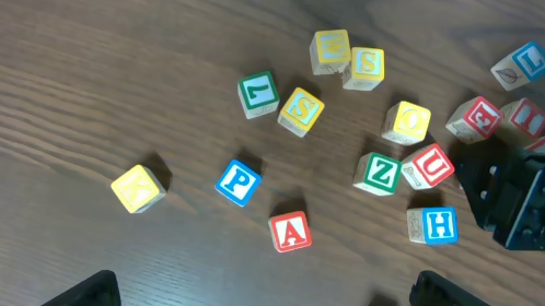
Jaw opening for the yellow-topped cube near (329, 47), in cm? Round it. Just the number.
4
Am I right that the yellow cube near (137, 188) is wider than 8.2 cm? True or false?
False
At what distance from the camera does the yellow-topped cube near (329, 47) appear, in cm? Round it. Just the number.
32
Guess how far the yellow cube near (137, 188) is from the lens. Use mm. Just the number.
296
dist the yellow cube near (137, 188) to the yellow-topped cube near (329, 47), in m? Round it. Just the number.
0.21
